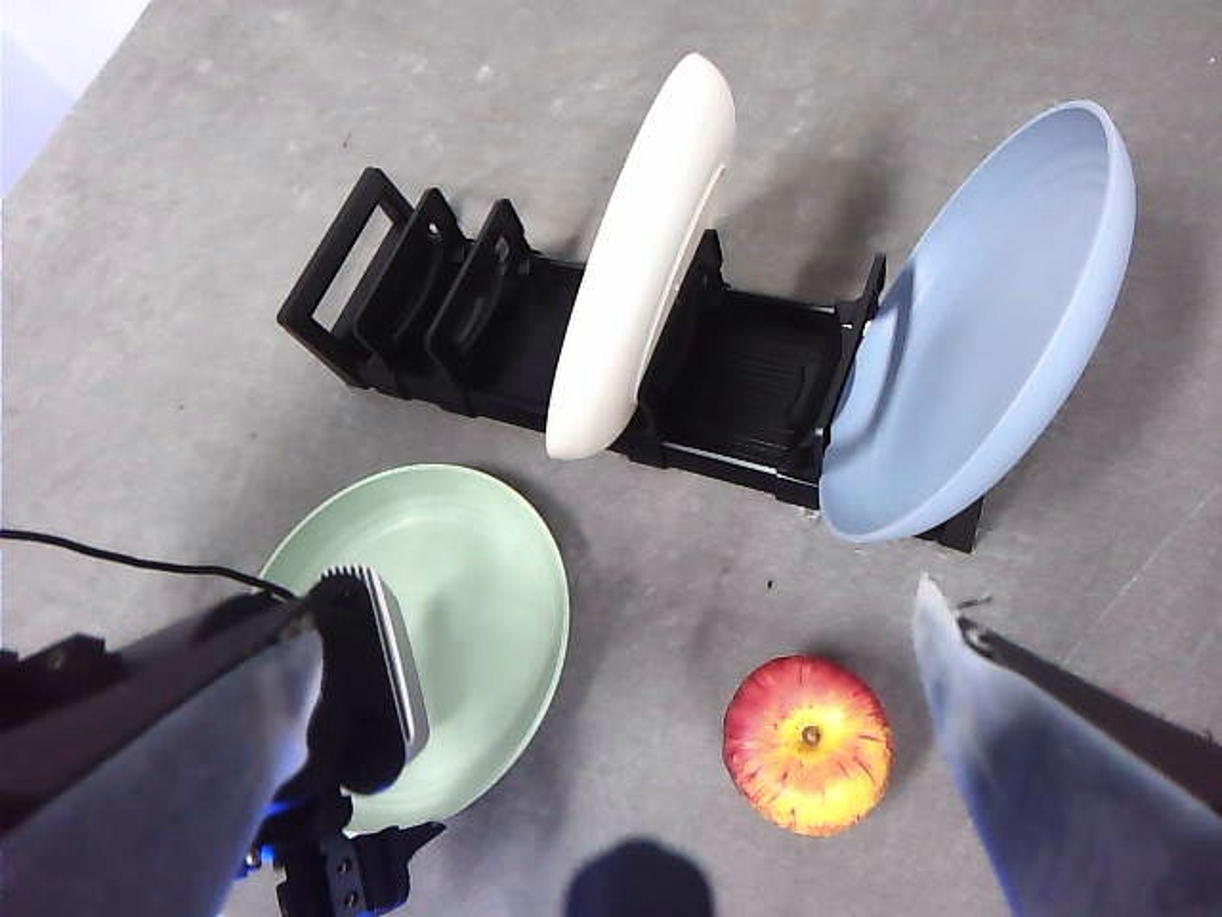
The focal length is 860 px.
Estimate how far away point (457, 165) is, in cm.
63.6
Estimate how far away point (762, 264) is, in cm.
52.8
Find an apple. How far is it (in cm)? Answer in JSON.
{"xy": [808, 742], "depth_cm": 34.9}
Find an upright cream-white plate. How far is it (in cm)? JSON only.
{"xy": [638, 247], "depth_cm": 32.1}
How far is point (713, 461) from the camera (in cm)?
45.9
